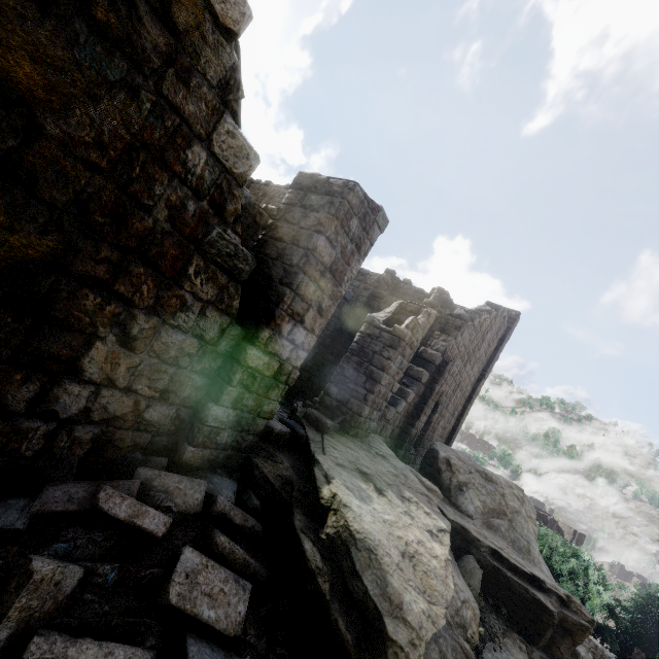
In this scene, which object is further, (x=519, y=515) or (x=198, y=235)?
(x=519, y=515)

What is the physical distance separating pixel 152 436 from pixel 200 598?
2.09m

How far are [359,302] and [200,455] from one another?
12.4 metres

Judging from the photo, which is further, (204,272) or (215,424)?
(215,424)

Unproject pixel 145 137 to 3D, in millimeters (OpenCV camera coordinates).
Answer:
(-1760, -1838, 3154)

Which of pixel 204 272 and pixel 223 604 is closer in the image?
pixel 223 604

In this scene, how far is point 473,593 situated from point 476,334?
35.6 feet

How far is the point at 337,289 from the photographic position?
5.83m

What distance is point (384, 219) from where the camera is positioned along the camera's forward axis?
610cm

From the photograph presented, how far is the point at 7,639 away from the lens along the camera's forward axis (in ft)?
7.54

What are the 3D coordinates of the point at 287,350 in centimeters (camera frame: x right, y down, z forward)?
(-69, 35, 543)

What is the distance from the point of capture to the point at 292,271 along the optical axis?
5.04m

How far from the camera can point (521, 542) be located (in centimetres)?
1316

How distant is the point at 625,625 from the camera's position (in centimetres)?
3466

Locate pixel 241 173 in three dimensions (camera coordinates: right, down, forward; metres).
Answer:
(-1.07, -1.90, 4.01)

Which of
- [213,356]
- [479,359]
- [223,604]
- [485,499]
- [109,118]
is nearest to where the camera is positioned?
[109,118]

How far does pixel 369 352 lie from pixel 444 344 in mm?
5531

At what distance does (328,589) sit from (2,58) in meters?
5.48

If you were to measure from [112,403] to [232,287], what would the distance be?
200 centimetres

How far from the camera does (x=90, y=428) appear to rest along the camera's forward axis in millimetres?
3805

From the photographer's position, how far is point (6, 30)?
228 centimetres

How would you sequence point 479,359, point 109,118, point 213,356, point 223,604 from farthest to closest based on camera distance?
point 479,359
point 213,356
point 223,604
point 109,118

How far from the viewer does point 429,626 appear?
11.3 feet
